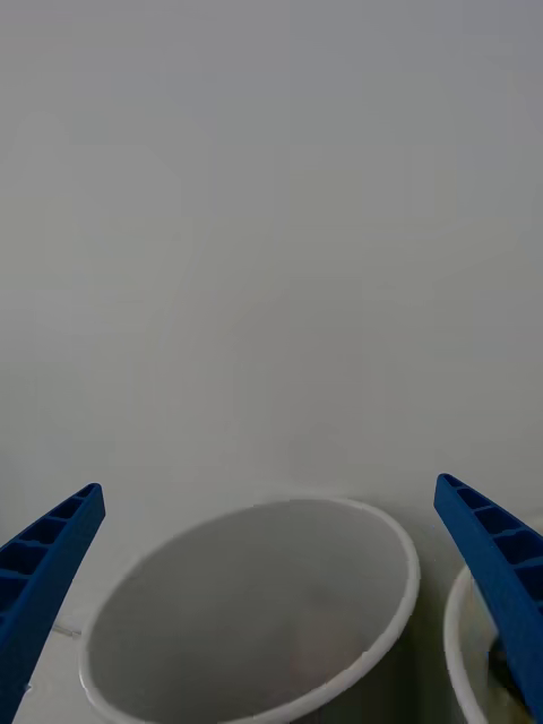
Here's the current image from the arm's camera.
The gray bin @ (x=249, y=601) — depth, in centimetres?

35.4cm

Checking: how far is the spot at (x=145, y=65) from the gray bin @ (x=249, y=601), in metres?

0.436m

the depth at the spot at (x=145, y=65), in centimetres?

34.9cm

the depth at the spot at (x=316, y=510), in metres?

0.347m

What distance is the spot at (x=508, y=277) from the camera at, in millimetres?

247mm

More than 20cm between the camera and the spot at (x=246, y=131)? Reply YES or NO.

YES

